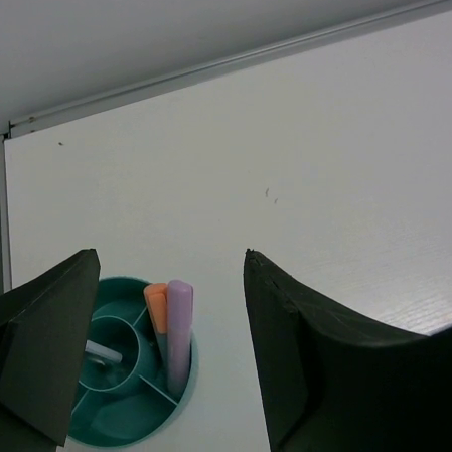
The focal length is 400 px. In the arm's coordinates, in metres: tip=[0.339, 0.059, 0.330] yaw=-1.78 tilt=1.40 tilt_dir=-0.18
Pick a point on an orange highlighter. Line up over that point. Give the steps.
Orange highlighter: pixel (155, 293)
Going straight down, the gripper lands at: (229, 375)
Error right in the image ≈ -0.054 m
Error up in the image ≈ 0.056 m
Image right, in the arm's axes = (cos(yaw), sin(yaw)) = (cos(-1.78), sin(-1.78)) = (-0.208, -0.978)
Image up, in the arm's axes = (-sin(yaw), cos(yaw)) = (0.978, -0.208)
Move = error right × image right + error up × image up = -0.054 × (-0.208, -0.978) + 0.056 × (0.978, -0.208) = (0.066, 0.041) m
New position = tip + move = (0.339, 0.059) + (0.066, 0.041) = (0.405, 0.100) m
Distance to move = √(0.066² + 0.041²) = 0.078 m
Lined up to begin with (within 0.02 m)? 0.078 ≥ 0.02, so no
